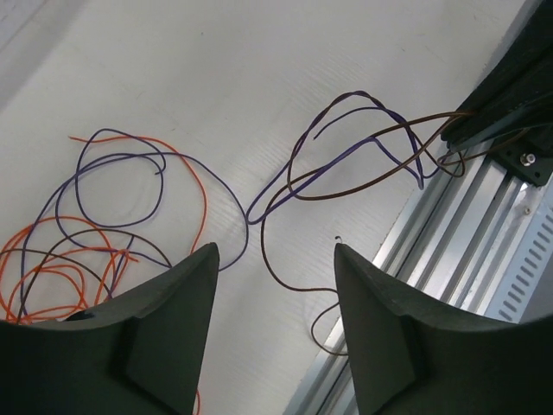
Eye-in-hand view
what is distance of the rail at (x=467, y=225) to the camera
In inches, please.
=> ~13.8 inches
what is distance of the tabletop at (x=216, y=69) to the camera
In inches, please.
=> ~12.7 inches
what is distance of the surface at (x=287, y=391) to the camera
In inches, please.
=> ~11.9 inches
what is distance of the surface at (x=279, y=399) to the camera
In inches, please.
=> ~11.8 inches
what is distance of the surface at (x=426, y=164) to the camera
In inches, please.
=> ~13.8 inches
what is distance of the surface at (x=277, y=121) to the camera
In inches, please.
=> ~12.9 inches
